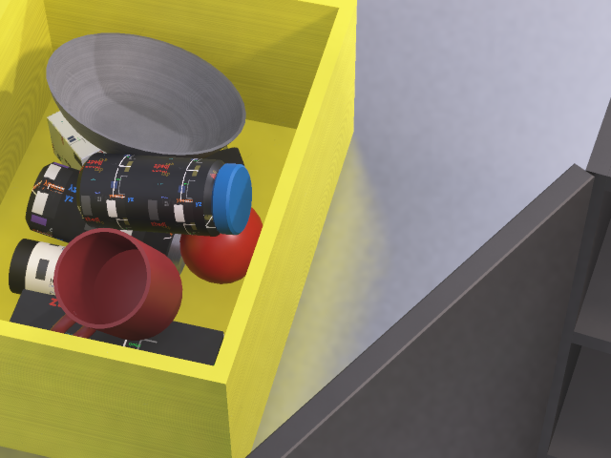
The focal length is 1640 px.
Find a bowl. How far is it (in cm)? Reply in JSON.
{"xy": [144, 96], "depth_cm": 145.7}
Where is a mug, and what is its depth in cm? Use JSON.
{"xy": [115, 286], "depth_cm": 128.2}
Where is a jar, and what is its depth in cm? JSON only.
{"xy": [164, 195], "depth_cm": 129.0}
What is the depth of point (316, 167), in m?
1.37
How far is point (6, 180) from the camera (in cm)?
148.5
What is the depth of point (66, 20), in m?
1.50
